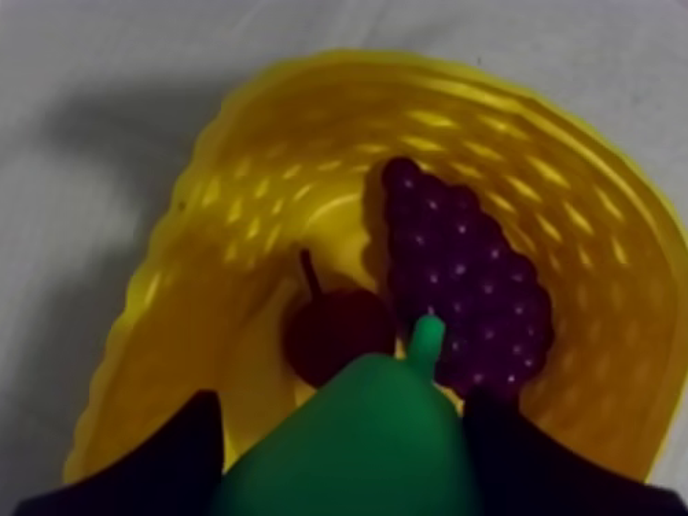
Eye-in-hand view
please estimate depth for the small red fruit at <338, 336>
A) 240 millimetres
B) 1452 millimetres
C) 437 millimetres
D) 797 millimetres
A
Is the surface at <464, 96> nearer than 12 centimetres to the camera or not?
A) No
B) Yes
A
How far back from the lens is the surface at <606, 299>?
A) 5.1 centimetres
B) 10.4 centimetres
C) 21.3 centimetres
C
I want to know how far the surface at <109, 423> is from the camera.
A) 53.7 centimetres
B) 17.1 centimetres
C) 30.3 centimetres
B
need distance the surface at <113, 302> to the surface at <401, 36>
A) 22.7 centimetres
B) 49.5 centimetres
A
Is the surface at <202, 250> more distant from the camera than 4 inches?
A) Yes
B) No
A
